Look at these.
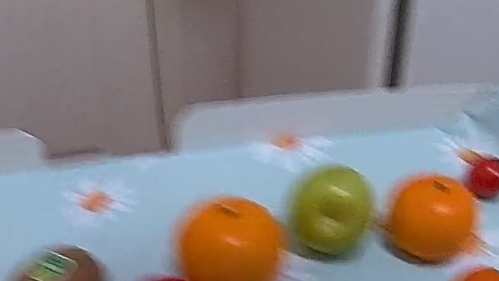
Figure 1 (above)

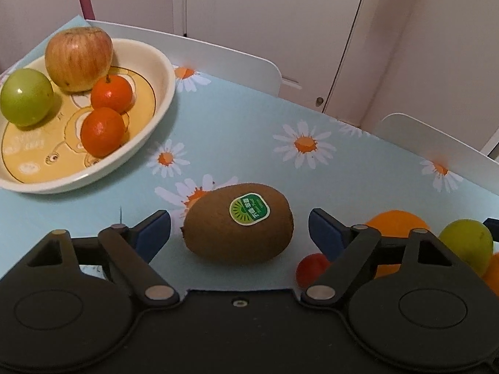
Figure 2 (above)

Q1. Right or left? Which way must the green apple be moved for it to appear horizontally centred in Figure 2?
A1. right

